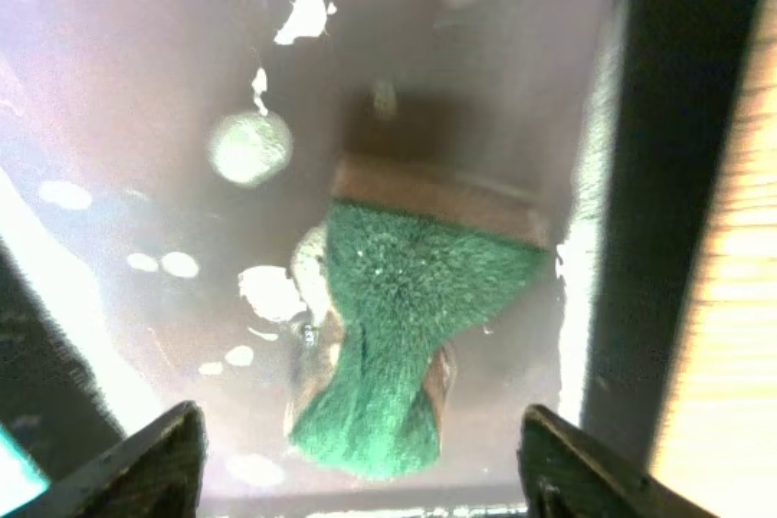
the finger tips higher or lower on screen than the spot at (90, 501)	higher
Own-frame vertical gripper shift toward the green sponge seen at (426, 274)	up
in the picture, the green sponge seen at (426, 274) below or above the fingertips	above
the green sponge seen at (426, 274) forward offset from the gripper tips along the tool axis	3.5 cm
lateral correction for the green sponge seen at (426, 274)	right
